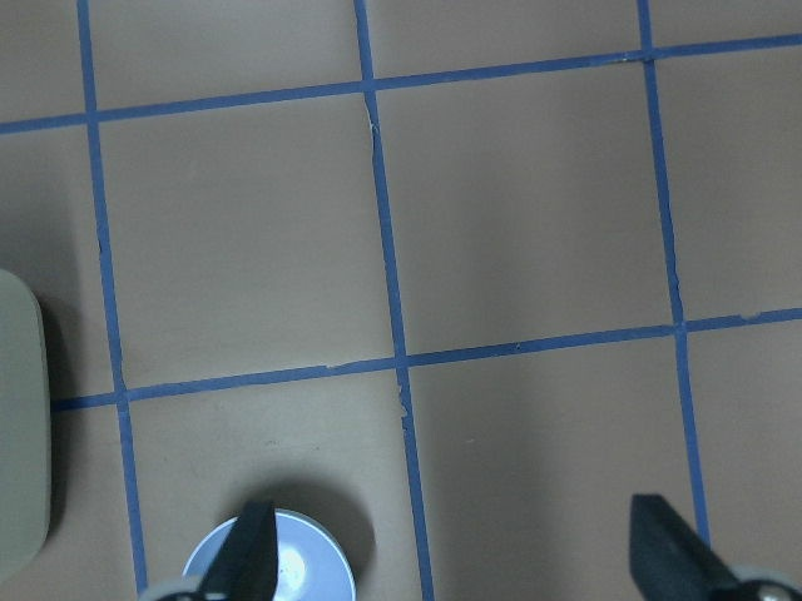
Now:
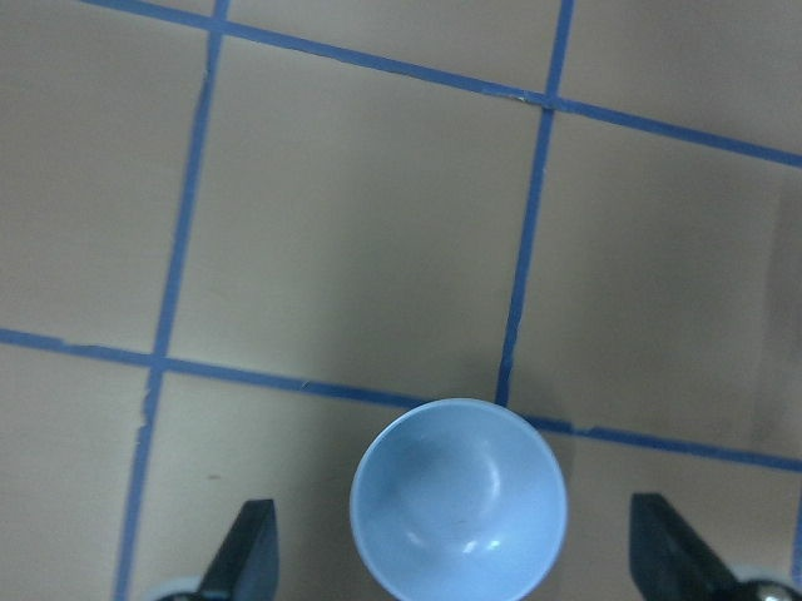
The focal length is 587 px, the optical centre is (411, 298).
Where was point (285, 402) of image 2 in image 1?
[508, 365]
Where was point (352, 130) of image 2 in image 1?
[496, 132]
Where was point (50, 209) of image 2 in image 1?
[286, 269]
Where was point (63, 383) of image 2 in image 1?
[335, 399]
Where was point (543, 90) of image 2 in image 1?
[639, 46]
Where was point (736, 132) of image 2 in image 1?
out of view
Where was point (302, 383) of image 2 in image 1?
[517, 346]
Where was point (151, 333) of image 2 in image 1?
[389, 341]
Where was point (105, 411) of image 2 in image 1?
[373, 411]
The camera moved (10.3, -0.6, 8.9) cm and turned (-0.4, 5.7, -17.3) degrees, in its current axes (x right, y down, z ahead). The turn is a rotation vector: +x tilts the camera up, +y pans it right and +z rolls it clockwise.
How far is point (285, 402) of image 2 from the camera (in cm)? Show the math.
In image 1: (508, 365)
Lens distortion: small
Without the rotation = (508, 365) rotated by (0.4, -5.7, 17.3) degrees = (426, 377)
Parallax in x = 426 - 285 = 141 px
Pixels from centre = 426 - 411 = 15 px
Depth = (focal length · move right - pixels from centre · move ahead) / parallax = (587 · 10.3 - 15 · 8.9) / 141 = (6046.1 - 133.5) / 141 = 5912.6 / 141 = 41.9 cm
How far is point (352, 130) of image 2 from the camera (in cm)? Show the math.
In image 1: (496, 132)
Lens distortion: small
Without the rotation = (496, 132) rotated by (0.4, -5.7, 17.3) degrees = (483, 154)
Parallax in x = 483 - 352 = 131 px
Pixels from centre = 483 - 411 = 72 px
Depth = (focal length · move right - pixels from centre · move ahead) / parallax = (587 · 10.3 - 72 · 8.9) / 131 = (6046.1 - 640.8) / 131 = 5405.3 / 131 = 41.3 cm
